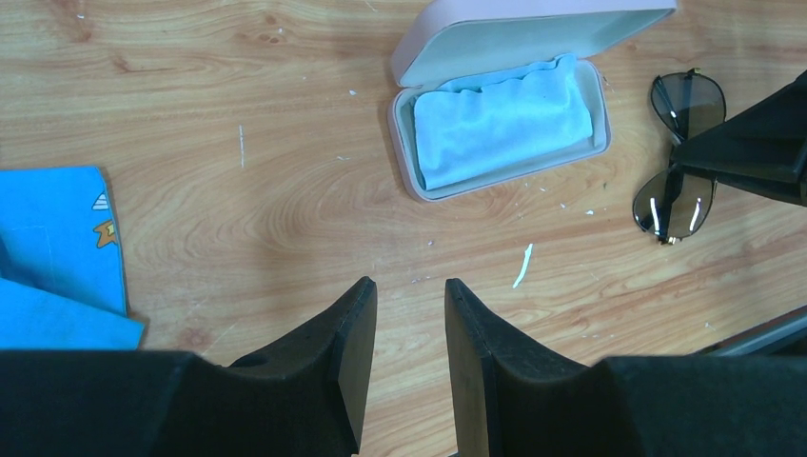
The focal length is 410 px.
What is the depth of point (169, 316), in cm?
20.8
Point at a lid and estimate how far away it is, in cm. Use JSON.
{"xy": [472, 37], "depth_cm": 20.9}
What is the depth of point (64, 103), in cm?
19.3
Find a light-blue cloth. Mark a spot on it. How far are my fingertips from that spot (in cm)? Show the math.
Where the fingertips would meet: at (408, 283), depth ~ 14.9 cm
Light-blue cloth: at (497, 118), depth ~ 26.2 cm
Forward = object depth - fingertip depth = 26.2 - 14.9 = 11.3 cm
Right of the fingertips ~ 5.6 cm
Down from the fingertips ~ -9.1 cm
Distance = sqrt(forward**2 + right**2 + down**2) = sqrt(11.3**2 + 5.6**2 + (-9.1)**2) = 15.6 cm
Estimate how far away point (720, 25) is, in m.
0.366
